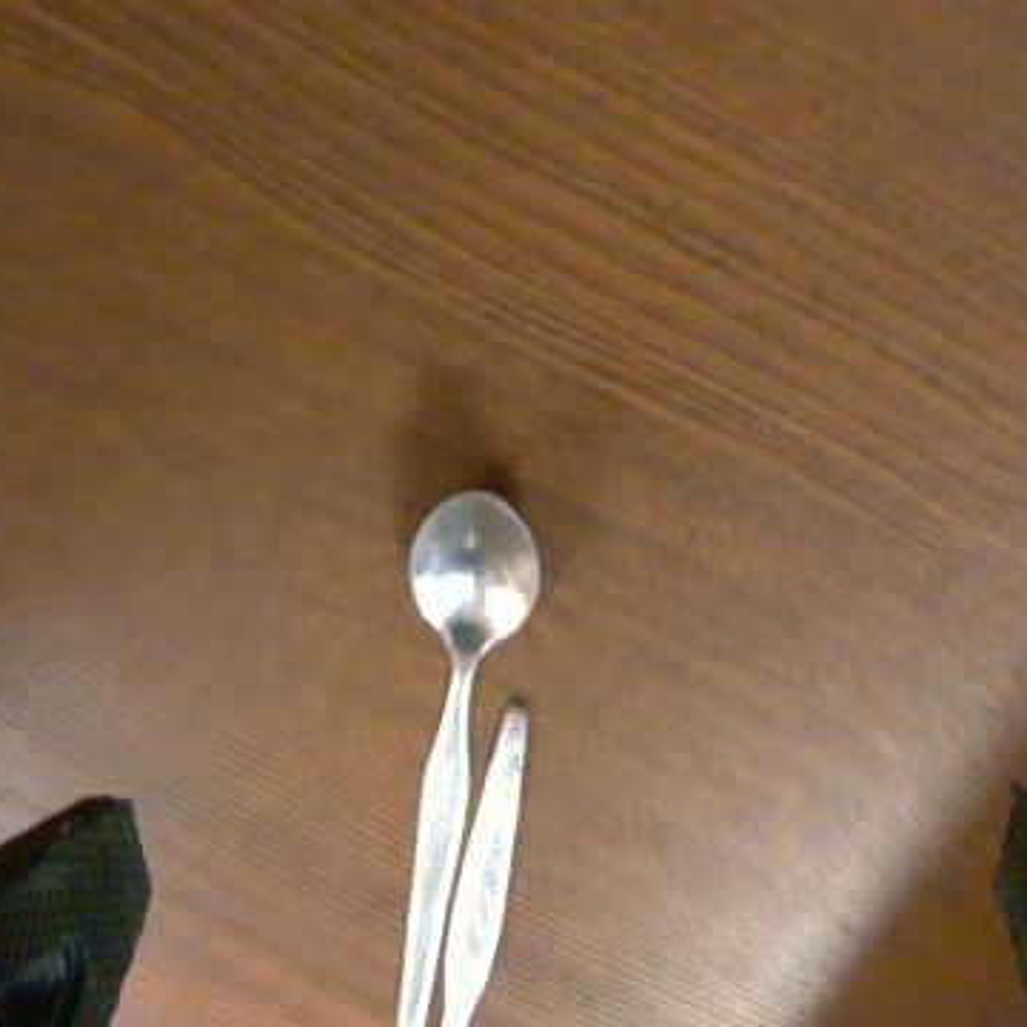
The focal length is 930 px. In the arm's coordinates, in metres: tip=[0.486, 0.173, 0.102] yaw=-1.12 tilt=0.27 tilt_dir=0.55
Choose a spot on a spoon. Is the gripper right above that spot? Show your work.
Spoon: pixel (472, 546)
Spot straight below the gripper: (589, 576)
Gap right in the image: about -0.024 m
Gap up in the image: about 0.008 m
Image right, in the arm's axes = (cos(yaw), sin(yaw)) = (cos(-1.12), sin(-1.12)) = (0.436, -0.900)
Image up, in the arm's axes = (-sin(yaw), cos(yaw)) = (0.900, 0.436)
Move = gap right * image right + gap up * image up = -0.024 * (0.436, -0.900) + 0.008 * (0.900, 0.436) = (-0.003, 0.025) m
Target = tip + move = (0.486, 0.173) + (-0.003, 0.025) = (0.483, 0.198) m
Length of the move = sqrt((-0.003)^2 + 0.025^2) = 0.025 m
Lined up (within 0.02 m)? 0.025 >= 0.02, so no
